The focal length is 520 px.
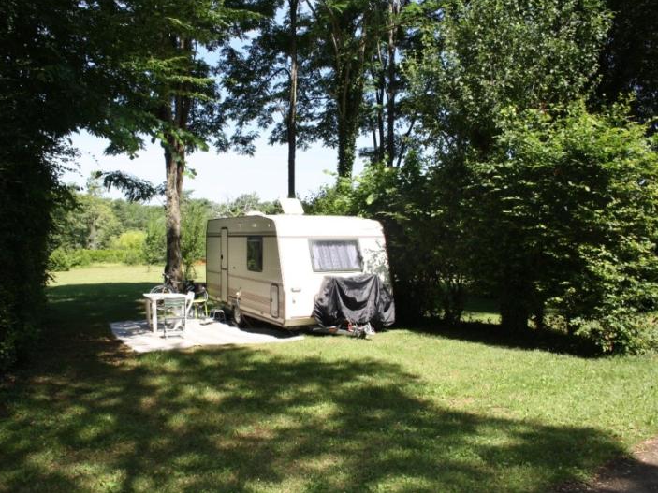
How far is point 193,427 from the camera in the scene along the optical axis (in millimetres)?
4805

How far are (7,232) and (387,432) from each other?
14.6ft

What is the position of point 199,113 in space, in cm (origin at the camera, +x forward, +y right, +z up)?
(2057, -516, 531)

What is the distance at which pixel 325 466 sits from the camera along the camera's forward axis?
3.95m

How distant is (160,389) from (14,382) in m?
1.78

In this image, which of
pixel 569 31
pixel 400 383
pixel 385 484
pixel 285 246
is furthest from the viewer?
pixel 569 31

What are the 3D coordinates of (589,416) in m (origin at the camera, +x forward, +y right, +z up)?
(5.04, 2.49, -1.63)

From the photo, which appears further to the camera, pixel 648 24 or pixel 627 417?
pixel 648 24

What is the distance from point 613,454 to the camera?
422cm

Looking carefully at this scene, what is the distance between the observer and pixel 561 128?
8.37 meters

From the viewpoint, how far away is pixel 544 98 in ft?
35.2

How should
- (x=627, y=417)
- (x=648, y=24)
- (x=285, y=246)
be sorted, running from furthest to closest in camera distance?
(x=648, y=24), (x=285, y=246), (x=627, y=417)

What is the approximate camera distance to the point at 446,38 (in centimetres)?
1089

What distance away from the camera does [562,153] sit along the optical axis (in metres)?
7.85

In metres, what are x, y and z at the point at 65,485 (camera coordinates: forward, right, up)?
(3.63, -1.87, -1.69)

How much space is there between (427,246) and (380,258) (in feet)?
3.06

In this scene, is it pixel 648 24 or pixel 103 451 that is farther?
pixel 648 24

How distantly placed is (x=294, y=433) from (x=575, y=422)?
8.57ft

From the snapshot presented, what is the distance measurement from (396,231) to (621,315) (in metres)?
4.61

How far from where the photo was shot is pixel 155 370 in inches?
270

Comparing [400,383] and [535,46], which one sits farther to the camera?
[535,46]

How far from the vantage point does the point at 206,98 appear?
12.6m

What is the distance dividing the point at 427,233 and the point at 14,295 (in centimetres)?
696
